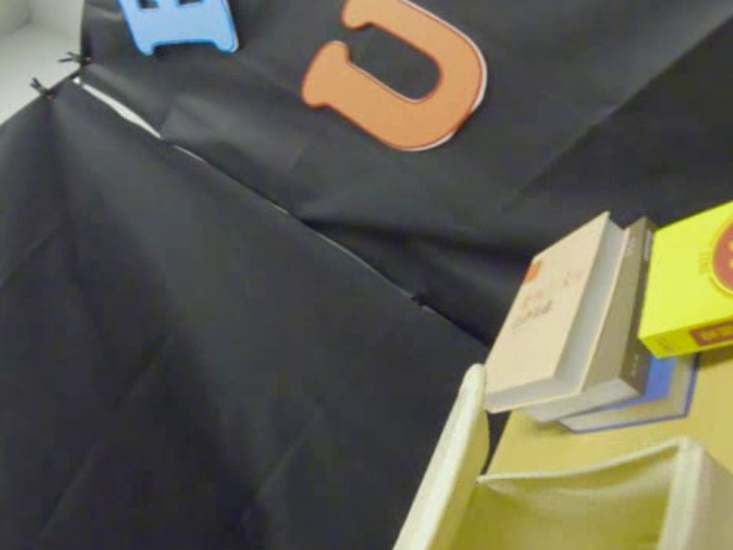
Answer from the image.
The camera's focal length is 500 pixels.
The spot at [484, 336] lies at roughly 111 cm from the camera.
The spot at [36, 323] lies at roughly 100 cm from the camera.
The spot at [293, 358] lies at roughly 109 cm from the camera.
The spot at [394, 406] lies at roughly 107 cm from the camera.
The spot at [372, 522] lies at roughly 96 cm from the camera.
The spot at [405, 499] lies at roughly 99 cm from the camera.
